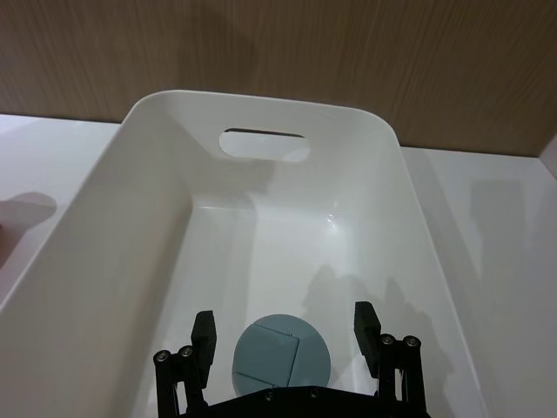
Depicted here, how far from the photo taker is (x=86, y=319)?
0.197 m

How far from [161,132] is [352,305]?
0.696 ft

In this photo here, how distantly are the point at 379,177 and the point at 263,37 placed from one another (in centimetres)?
20.2

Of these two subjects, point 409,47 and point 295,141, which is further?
point 295,141

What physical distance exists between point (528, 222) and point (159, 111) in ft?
1.316

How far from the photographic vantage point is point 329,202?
33.5 cm

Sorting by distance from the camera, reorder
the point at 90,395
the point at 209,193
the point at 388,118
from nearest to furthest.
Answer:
the point at 90,395 → the point at 209,193 → the point at 388,118

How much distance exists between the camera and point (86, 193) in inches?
7.69

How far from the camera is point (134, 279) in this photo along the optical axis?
0.256m

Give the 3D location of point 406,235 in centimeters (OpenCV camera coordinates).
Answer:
(8.2, 1.7, 21.6)

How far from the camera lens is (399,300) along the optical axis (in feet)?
0.710

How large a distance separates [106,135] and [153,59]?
0.113 meters

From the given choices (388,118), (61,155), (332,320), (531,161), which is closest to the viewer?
(332,320)

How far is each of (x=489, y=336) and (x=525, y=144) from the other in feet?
0.976

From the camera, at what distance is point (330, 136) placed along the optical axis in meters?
0.290

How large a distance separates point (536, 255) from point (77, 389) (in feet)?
1.359

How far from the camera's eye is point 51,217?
0.326 metres

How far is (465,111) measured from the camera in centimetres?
41.9

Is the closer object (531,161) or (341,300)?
(341,300)

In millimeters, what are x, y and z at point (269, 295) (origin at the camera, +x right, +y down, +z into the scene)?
(-7, 73, 289)

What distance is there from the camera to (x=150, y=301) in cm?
27.2

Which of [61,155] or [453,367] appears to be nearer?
[453,367]

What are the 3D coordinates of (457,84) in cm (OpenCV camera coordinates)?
(20.9, -14.4, 39.4)
